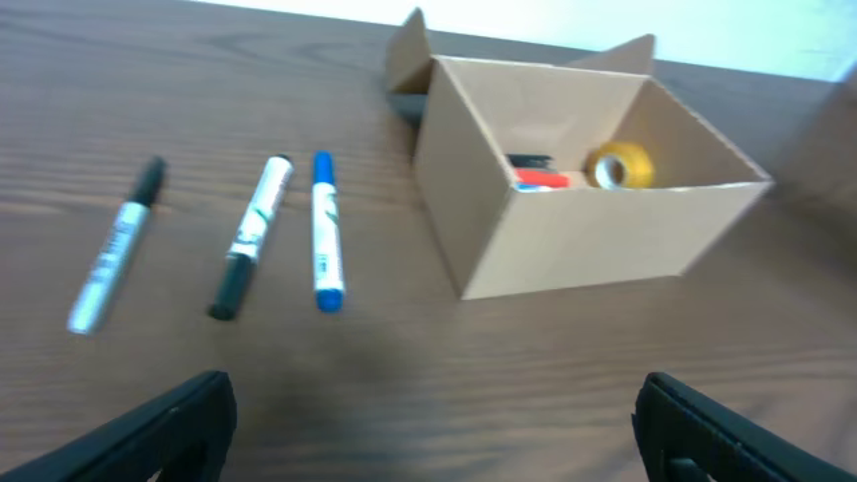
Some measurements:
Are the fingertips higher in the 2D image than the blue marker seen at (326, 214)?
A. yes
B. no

B.

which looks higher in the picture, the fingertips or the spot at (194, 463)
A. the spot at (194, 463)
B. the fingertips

B.

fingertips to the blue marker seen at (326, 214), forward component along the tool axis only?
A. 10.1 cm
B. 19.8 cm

B.

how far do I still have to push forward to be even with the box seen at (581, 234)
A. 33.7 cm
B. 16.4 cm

B.

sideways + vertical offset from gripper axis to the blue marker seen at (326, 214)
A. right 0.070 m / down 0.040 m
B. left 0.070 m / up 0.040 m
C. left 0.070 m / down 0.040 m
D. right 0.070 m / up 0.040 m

C.

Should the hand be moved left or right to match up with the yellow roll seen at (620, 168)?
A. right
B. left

A.

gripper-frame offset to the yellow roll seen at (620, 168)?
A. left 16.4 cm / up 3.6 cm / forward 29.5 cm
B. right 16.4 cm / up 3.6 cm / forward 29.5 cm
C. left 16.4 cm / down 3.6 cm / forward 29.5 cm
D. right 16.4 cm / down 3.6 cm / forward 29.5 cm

D.

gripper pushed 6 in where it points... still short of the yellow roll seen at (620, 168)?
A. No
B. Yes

B.

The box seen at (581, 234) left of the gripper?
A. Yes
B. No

B.

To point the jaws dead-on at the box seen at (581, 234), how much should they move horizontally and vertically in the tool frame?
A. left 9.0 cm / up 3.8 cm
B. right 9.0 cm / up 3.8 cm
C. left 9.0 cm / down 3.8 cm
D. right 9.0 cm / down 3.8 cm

D.

